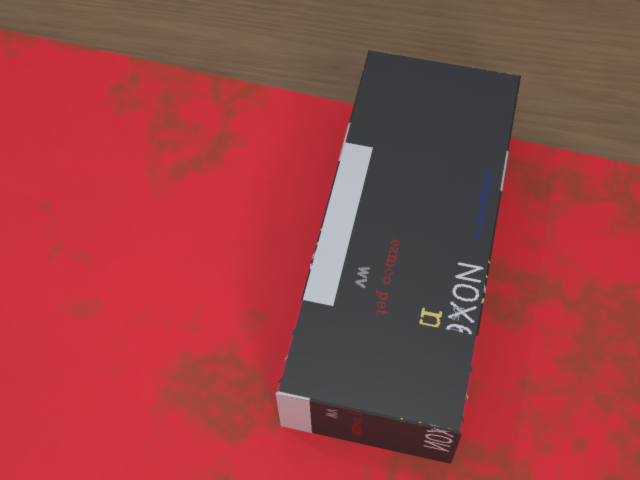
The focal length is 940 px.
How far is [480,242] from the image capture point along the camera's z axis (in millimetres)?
368

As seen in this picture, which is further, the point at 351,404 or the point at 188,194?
the point at 188,194

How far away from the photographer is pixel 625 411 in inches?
14.69

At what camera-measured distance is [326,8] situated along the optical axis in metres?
0.484

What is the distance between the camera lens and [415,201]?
378 millimetres

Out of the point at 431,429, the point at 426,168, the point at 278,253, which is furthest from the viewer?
the point at 278,253

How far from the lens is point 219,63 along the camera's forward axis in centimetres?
46.7

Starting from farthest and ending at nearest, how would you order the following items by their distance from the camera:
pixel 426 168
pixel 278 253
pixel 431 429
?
pixel 278 253, pixel 426 168, pixel 431 429

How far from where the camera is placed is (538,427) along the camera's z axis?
0.371 m

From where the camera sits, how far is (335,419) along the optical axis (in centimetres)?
34.9

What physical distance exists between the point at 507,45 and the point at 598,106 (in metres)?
0.055

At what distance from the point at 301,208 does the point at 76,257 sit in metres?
0.101

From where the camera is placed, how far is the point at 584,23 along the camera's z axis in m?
0.476

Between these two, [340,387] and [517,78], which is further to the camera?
[517,78]

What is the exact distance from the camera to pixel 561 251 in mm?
409

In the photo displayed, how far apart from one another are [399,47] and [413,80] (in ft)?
0.222

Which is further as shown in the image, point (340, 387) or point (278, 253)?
point (278, 253)

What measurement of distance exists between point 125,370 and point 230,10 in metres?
0.201

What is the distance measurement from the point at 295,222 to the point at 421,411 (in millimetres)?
118

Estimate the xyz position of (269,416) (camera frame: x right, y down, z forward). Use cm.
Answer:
(-2.0, 7.0, 37.5)

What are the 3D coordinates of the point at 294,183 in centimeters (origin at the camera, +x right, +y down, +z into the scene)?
(-1.2, -2.6, 42.9)

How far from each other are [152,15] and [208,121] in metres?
0.077

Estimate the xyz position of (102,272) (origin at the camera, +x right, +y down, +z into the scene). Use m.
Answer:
(-0.094, 0.014, 0.408)
